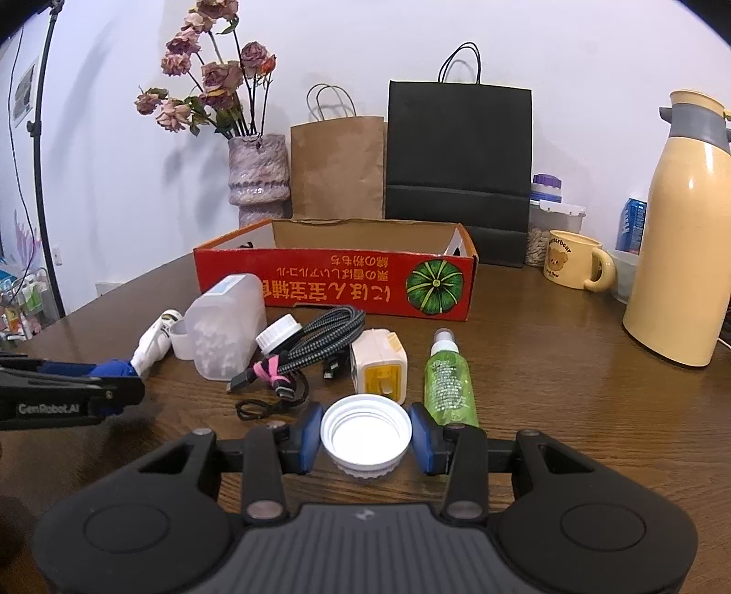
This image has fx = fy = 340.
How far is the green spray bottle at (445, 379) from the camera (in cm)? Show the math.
Physical span ≈ 3.1 cm
Endpoints: (424, 383), (470, 375)
Span in the image = √((470 - 424)² + (383 - 375)²) = 47 px
Depth = focal length × physical span / span in the image = 340 × 3.1 / 47 = 22.4 cm
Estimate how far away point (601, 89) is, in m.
0.441
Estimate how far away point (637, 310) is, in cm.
30.8
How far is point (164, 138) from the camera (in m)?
0.728
